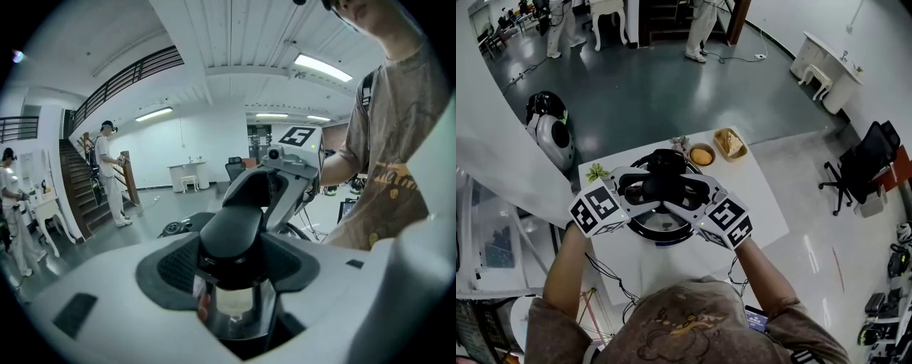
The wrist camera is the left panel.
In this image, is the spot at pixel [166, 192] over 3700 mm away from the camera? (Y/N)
N
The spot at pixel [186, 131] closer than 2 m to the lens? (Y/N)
N
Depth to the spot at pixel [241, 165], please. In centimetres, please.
262.9 cm.
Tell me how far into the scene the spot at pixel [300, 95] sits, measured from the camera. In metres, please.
It's about 2.353 m away.
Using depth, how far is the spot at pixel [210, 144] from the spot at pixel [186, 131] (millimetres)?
It comes to 834 mm.
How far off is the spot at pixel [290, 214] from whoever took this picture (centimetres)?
About 11.3 cm from the camera.
